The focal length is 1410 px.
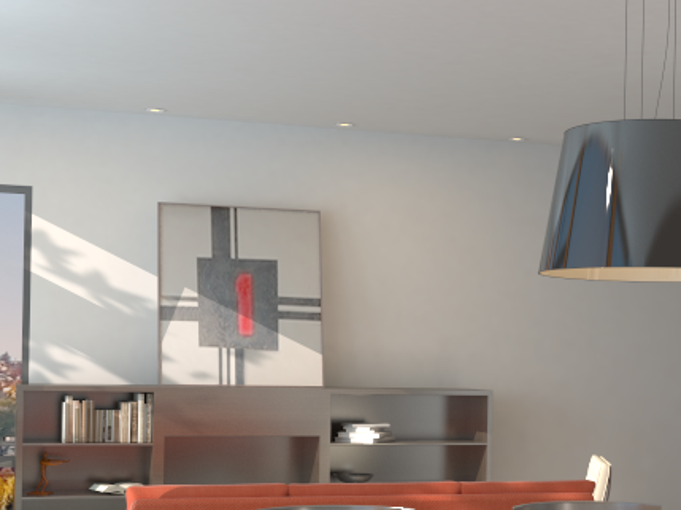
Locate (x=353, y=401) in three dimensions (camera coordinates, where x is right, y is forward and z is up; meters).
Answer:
(0.10, 10.74, -1.11)

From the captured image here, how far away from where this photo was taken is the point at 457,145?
36.9 feet

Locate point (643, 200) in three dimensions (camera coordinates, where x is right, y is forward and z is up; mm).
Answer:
(690, 3177, 124)

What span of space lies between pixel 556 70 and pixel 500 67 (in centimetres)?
34

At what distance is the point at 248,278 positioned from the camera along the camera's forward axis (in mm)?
10532

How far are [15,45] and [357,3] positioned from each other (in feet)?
7.69

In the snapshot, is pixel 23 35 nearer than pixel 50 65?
Yes

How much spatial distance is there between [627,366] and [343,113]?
325 centimetres

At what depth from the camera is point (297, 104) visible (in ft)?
32.8

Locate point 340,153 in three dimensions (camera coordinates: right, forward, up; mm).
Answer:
(8, 11004, 777)

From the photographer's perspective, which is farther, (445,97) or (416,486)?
(445,97)

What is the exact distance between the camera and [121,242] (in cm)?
1056

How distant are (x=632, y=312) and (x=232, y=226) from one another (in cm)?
340

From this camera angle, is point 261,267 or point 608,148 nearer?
point 608,148

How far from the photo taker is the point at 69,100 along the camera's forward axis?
10.2 meters

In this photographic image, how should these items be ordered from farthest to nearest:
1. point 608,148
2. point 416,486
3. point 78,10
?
point 78,10 > point 416,486 > point 608,148

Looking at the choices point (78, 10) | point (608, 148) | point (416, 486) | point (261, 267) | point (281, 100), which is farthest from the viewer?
point (261, 267)

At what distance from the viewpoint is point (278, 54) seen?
8.41 metres

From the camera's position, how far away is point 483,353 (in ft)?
36.7

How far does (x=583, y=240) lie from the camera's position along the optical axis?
3236 mm

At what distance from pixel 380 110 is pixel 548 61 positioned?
2.06m

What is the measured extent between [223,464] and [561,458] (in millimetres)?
2933

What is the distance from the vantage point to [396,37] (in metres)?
7.84
